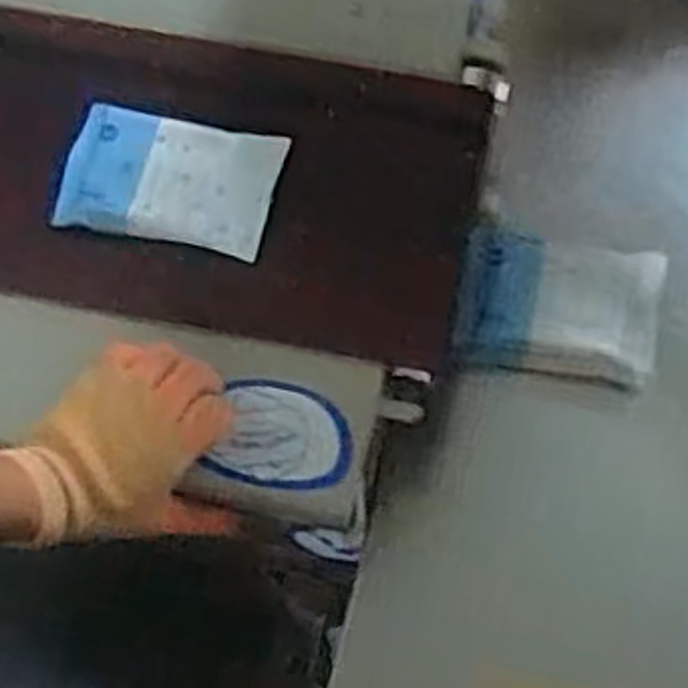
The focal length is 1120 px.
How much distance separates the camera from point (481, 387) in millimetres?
757

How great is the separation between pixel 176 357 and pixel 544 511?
0.319 meters

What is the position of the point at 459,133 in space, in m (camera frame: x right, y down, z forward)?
(0.077, -0.137, 0.758)

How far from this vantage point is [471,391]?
29.78 inches

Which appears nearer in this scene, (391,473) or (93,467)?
(93,467)

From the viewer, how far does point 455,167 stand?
760mm

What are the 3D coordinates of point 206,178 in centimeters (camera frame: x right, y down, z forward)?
(-8.5, -10.1, 72.4)

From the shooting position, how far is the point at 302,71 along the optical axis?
78.0 centimetres

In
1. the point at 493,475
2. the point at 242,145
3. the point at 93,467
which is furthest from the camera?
the point at 493,475

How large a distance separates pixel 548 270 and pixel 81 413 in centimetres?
31.7

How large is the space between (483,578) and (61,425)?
0.349m

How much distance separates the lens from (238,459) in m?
0.662

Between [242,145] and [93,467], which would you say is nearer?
[93,467]

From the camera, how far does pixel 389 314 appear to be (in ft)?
2.490

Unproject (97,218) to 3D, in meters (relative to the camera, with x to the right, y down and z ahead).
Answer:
(-0.151, -0.076, 0.721)

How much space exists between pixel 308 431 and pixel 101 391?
0.121 m

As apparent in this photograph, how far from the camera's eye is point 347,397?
2.215ft

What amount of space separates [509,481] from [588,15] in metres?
0.424

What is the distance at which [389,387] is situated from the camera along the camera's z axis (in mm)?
675

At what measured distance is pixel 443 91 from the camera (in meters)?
0.759

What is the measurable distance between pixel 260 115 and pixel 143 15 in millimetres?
114

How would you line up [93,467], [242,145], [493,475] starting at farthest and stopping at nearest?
[493,475]
[242,145]
[93,467]

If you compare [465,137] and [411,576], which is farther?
[411,576]
